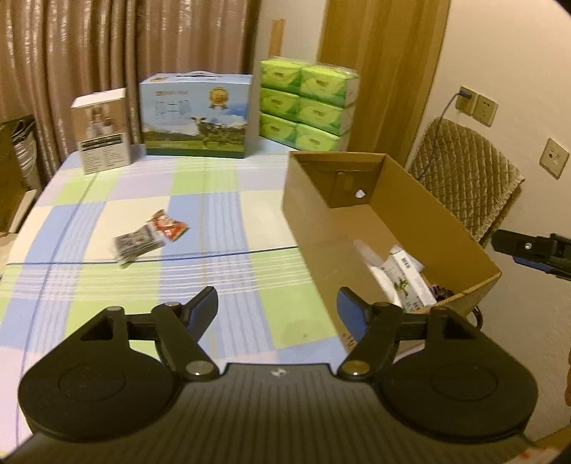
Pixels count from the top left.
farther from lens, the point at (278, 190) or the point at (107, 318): the point at (278, 190)
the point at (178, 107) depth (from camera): 579mm
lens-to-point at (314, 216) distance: 380mm
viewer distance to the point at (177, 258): 415mm
